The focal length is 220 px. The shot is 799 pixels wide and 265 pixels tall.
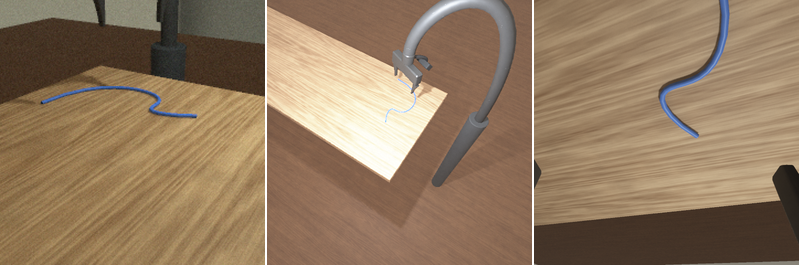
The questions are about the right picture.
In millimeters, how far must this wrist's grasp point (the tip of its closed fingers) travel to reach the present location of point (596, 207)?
404

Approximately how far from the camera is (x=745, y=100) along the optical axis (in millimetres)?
242

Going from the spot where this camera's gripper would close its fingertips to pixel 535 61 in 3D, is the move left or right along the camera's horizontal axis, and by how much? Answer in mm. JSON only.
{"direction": "left", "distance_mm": 124}

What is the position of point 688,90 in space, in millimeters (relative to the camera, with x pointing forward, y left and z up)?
(235, -23, 44)

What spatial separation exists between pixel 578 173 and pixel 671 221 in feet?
8.58

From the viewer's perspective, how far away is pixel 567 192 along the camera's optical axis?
16.27 inches

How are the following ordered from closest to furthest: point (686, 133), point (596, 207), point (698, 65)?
point (698, 65), point (686, 133), point (596, 207)

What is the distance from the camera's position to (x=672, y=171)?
346mm

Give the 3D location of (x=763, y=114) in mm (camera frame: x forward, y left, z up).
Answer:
(255, -108, 21)

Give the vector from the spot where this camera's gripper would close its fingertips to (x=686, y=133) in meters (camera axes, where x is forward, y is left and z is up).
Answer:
(0.181, -0.029, 0.015)

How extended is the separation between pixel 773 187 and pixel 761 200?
47 millimetres

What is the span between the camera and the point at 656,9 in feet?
0.59

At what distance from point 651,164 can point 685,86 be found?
14.9cm

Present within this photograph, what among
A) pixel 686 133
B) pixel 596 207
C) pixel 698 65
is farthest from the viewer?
pixel 596 207

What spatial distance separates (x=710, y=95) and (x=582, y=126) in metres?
0.16

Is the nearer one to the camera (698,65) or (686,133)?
(698,65)

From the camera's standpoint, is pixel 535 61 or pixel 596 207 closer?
pixel 535 61

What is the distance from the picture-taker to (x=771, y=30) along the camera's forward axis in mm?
188

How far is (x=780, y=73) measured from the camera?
217mm

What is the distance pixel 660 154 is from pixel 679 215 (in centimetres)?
249.3

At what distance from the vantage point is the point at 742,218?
2.60 m

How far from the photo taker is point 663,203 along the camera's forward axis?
427mm

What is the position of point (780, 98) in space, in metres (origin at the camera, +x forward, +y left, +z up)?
(0.238, -0.119, 0.036)

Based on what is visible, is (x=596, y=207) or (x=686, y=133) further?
(x=596, y=207)

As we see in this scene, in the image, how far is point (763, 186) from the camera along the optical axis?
368mm

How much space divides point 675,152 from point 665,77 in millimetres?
122

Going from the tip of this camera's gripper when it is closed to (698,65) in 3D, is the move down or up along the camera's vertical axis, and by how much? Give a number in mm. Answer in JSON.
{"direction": "up", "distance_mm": 80}
